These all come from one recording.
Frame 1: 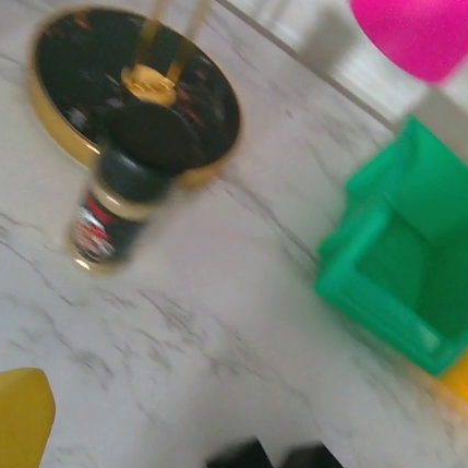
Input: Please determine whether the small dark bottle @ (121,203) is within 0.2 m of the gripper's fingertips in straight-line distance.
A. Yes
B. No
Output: A. Yes
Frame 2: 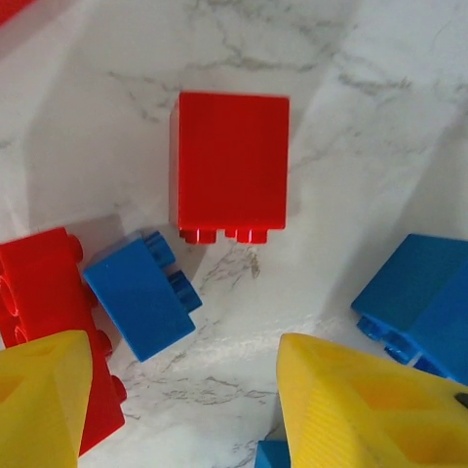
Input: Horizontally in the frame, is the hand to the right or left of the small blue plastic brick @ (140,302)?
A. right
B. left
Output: A. right
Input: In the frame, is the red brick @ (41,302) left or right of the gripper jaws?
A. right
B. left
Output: B. left
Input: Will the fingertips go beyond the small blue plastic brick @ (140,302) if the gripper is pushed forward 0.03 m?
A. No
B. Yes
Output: B. Yes
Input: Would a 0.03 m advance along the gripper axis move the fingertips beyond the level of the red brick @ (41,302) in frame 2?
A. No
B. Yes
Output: B. Yes
